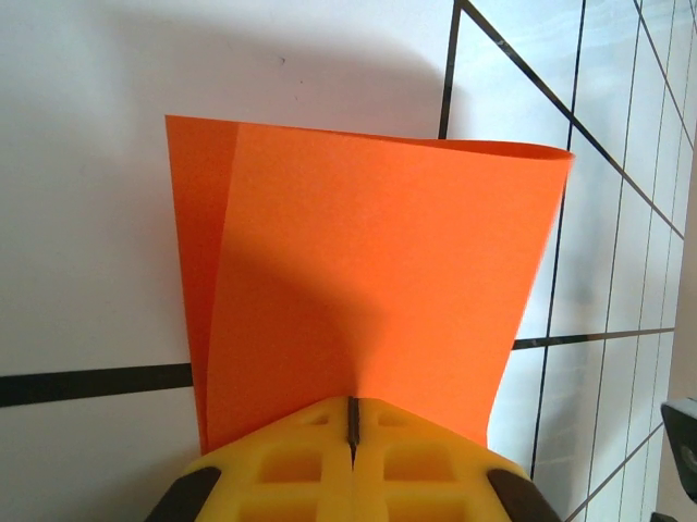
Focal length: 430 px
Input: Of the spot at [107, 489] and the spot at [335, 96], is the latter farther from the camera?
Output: yes
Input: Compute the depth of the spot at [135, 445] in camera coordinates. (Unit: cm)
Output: approximately 6.6cm
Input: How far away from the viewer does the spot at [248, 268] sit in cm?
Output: approximately 7.4cm
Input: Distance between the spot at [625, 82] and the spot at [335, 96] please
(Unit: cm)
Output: approximately 24.4cm
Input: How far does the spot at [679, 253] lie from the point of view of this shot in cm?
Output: approximately 45.4cm
